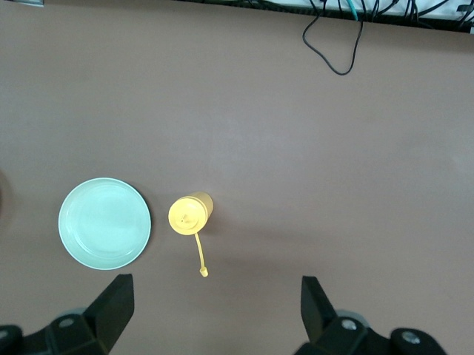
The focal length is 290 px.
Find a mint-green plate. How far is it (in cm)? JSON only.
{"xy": [104, 223], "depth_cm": 62.7}
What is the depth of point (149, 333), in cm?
64.0
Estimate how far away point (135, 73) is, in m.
0.630
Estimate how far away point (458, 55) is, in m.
0.633
